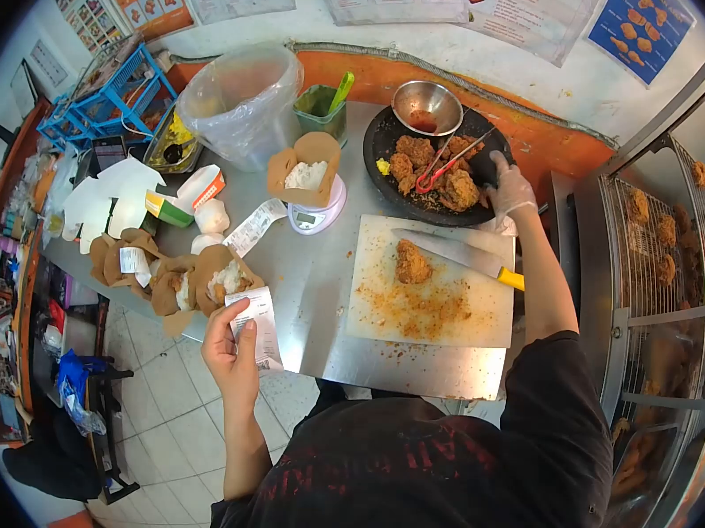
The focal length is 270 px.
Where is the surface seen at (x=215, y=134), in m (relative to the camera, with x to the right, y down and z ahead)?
(-0.266, -0.248, 0.432)

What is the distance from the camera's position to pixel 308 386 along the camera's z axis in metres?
1.26

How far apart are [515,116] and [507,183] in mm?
303

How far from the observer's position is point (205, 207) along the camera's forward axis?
0.55 meters

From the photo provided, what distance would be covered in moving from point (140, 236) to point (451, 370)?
0.75 meters

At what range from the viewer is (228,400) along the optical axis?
26.3 cm

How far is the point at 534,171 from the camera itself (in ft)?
2.27

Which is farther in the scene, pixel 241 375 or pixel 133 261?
pixel 133 261

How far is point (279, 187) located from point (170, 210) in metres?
0.27

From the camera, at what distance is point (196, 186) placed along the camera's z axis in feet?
1.95

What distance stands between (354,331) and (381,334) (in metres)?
0.05

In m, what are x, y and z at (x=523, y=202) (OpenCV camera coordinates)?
(0.304, -0.111, 0.410)

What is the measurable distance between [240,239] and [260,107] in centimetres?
28.5

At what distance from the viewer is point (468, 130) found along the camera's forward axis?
57.8 cm

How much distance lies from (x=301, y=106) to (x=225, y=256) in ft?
1.17

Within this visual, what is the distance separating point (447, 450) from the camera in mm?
202

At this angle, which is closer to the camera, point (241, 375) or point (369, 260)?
point (241, 375)

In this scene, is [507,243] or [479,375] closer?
[479,375]

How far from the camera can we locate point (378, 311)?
51.5 centimetres

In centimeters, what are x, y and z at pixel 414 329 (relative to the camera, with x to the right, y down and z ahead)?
(11.8, 12.5, 50.3)

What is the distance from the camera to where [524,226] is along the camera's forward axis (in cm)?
37.7
